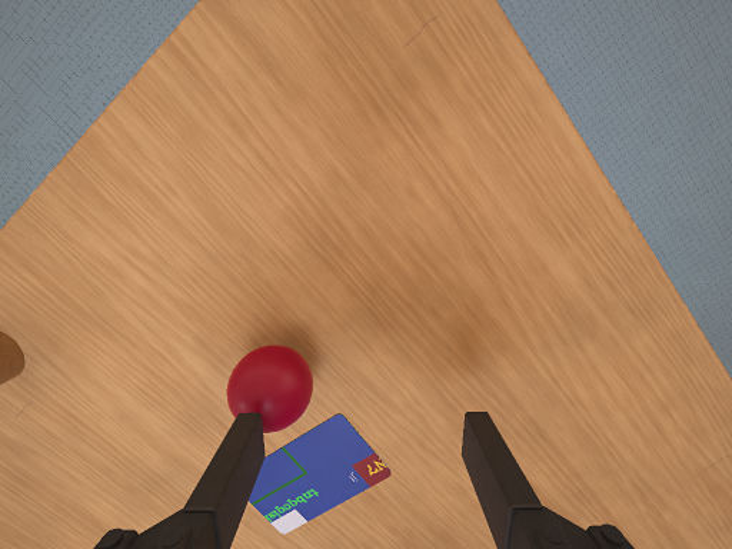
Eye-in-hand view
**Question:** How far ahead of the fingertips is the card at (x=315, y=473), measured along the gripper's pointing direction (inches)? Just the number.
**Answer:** 1.8

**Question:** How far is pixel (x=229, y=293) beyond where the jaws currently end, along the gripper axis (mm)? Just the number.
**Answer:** 45

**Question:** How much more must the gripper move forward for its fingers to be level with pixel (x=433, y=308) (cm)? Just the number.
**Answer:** 4.3

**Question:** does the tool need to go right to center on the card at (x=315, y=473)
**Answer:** no

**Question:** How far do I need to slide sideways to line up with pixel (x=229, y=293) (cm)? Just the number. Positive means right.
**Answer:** -6.9

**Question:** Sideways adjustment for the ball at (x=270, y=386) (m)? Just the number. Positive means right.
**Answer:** -0.040

